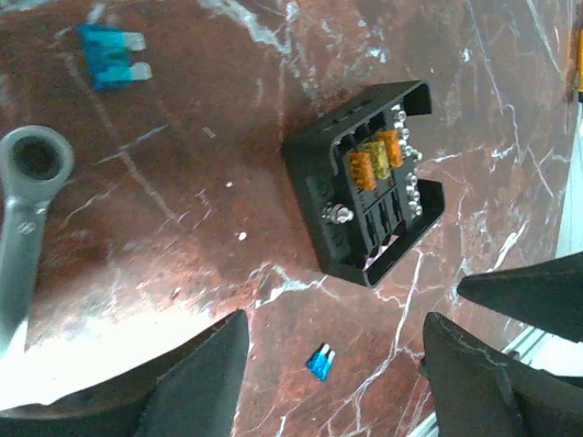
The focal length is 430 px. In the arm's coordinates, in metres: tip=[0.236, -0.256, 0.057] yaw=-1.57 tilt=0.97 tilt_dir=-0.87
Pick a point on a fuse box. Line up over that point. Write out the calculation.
Fuse box: at (363, 182)
Going straight down, the gripper lands at: (215, 274)
Error right in the picture ≈ 0.070 m
Error up in the picture ≈ 0.036 m
Picture right, in the arm's axes = (cos(yaw), sin(yaw)) = (cos(-1.57), sin(-1.57)) = (0.001, -1.000)
Picture up, in the arm's axes = (-sin(yaw), cos(yaw)) = (1.000, 0.001)
Move = error right × picture right + error up × picture up = 0.070 × (0.001, -1.000) + 0.036 × (1.000, 0.001) = (0.036, -0.070) m
New position = tip + move = (0.236, -0.256) + (0.036, -0.070) = (0.272, -0.326) m
Distance to move = √(0.036² + (-0.070)²) = 0.079 m
Lined up to begin with (within 0.02 m)? 0.079 ≥ 0.02, so no
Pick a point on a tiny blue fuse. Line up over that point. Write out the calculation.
Tiny blue fuse: at (322, 363)
Going straight down, the gripper lands at: (215, 274)
Error right in the picture ≈ 0.065 m
Error up in the picture ≈ -0.074 m
Picture right, in the arm's axes = (cos(yaw), sin(yaw)) = (cos(-1.57), sin(-1.57)) = (0.001, -1.000)
Picture up, in the arm's axes = (-sin(yaw), cos(yaw)) = (1.000, 0.001)
Move = error right × picture right + error up × picture up = 0.065 × (0.001, -1.000) + (-0.074) × (1.000, 0.001) = (-0.074, -0.065) m
New position = tip + move = (0.236, -0.256) + (-0.074, -0.065) = (0.162, -0.321) m
Distance to move = √((-0.074)² + (-0.065)²) = 0.098 m
Lined up to begin with (within 0.02 m)? 0.098 ≥ 0.02, so no
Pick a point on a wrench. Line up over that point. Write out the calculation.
Wrench: at (19, 232)
Going straight down, the gripper lands at: (215, 274)
Error right in the picture ≈ -0.069 m
Error up in the picture ≈ 0.033 m
Picture right, in the arm's axes = (cos(yaw), sin(yaw)) = (cos(-1.57), sin(-1.57)) = (0.001, -1.000)
Picture up, in the arm's axes = (-sin(yaw), cos(yaw)) = (1.000, 0.001)
Move = error right × picture right + error up × picture up = -0.069 × (0.001, -1.000) + 0.033 × (1.000, 0.001) = (0.033, 0.069) m
New position = tip + move = (0.236, -0.256) + (0.033, 0.069) = (0.269, -0.187) m
Distance to move = √(0.033² + 0.069²) = 0.076 m
Lined up to begin with (within 0.02 m)? 0.076 ≥ 0.02, so no
